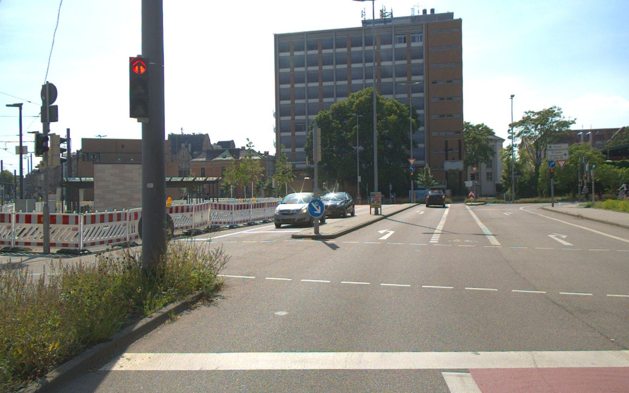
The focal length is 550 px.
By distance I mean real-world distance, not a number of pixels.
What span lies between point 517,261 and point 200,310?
25.3 ft

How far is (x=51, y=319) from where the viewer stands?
451 centimetres

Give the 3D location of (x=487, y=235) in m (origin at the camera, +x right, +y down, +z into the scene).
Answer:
(5.86, 1.28, 18.59)

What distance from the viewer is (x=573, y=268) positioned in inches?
438

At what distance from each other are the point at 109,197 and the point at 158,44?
61.0 feet

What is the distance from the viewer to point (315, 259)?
1238 cm

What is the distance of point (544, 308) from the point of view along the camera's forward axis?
733cm

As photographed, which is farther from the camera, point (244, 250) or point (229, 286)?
point (244, 250)

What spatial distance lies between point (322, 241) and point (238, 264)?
562 centimetres

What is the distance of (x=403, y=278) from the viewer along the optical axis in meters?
9.67

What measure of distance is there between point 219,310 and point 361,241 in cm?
1011

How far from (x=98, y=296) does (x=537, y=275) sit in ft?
25.3

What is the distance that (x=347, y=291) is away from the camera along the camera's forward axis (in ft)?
27.8

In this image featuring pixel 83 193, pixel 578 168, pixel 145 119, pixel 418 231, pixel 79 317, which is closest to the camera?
pixel 79 317

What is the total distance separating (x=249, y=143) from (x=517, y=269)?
36657mm

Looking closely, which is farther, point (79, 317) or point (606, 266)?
point (606, 266)

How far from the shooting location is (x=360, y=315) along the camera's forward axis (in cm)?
690

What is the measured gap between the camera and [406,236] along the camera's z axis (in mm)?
18469

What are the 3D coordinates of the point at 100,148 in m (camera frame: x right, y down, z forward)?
(-23.45, -4.99, 60.14)

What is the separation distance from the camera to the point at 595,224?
976 inches

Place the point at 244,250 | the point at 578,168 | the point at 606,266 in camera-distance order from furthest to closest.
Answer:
the point at 578,168 > the point at 244,250 > the point at 606,266

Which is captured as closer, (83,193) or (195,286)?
(195,286)

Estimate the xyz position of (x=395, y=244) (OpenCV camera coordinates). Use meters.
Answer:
(2.32, 1.32, 15.63)
